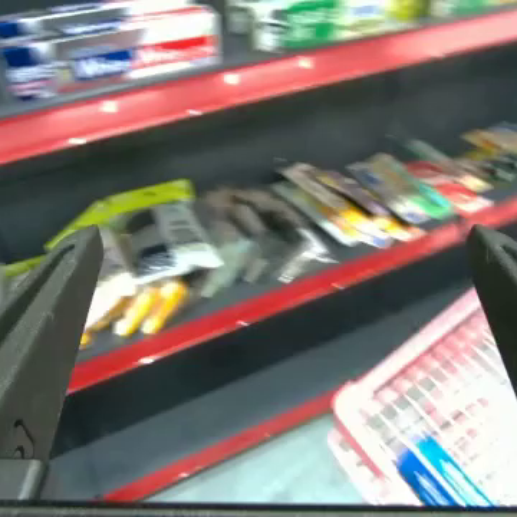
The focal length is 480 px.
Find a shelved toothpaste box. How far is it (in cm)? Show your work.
Location: (165, 42)
Endpoints: (3, 74), (217, 31)
Apparent size = √((217 − 3)² + (74 − 31)²) = 218 px
Physical size ≈ 23.1 cm
Distance = focal length × physical size ÷ apparent size = 480 × 23.1 ÷ 218 = 50.9 cm
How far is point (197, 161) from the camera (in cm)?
96.4
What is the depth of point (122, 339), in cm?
80.4
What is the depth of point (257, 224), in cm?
90.3
